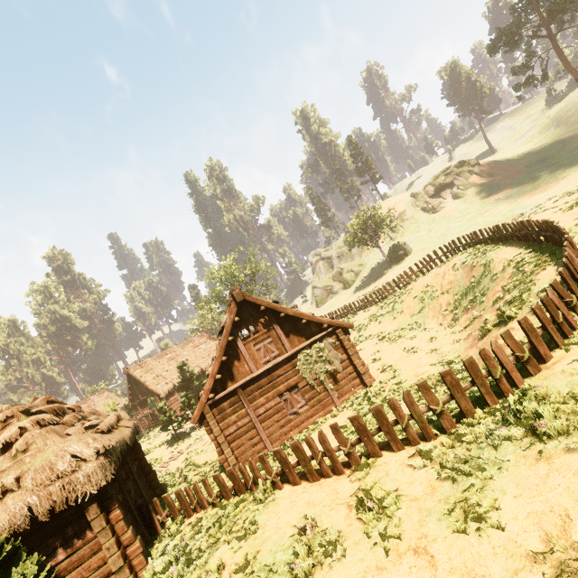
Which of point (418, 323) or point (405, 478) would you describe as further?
point (418, 323)

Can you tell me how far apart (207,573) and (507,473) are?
6.44m

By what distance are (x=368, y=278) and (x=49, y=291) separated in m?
84.9

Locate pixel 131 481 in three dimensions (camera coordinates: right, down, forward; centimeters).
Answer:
(-602, 737, 1105)

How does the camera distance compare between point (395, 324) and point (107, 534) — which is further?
point (395, 324)

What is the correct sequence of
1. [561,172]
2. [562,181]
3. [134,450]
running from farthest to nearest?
[561,172] > [562,181] > [134,450]

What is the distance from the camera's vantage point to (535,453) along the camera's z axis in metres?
5.10

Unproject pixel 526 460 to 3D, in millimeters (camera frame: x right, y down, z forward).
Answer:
(4166, 3007, 5078)

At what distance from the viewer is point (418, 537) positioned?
480 centimetres

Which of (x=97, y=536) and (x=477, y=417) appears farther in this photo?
(x=97, y=536)

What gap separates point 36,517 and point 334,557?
8.25 meters

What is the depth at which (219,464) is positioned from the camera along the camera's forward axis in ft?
53.1

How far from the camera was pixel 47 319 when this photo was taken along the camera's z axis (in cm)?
7725

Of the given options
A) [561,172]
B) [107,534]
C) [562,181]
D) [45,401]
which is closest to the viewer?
[107,534]

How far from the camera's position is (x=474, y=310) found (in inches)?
625

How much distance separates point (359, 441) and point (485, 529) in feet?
11.1

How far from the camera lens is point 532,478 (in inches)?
184

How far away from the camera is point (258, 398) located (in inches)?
565

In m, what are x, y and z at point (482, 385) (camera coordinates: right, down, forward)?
(4.63, 2.30, 6.90)

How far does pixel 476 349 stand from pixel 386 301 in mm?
15155

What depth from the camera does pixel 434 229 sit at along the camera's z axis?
154 ft

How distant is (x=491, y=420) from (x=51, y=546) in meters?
11.8

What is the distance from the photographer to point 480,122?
228 ft
